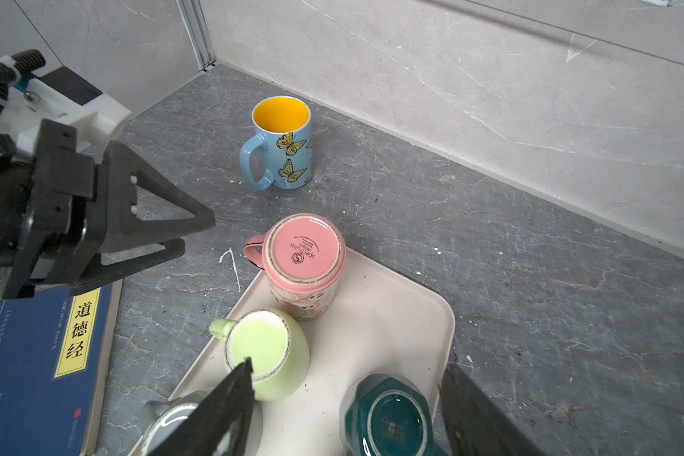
Is the dark teal mug at [388, 418] or the pink mug at [304, 256] located closer to the gripper's fingertips?
(A) the pink mug (B) the dark teal mug
B
which one's closer to the fingertips, the light green mug at [262, 347] or the blue butterfly mug at [282, 142]?
(A) the light green mug (B) the blue butterfly mug
A
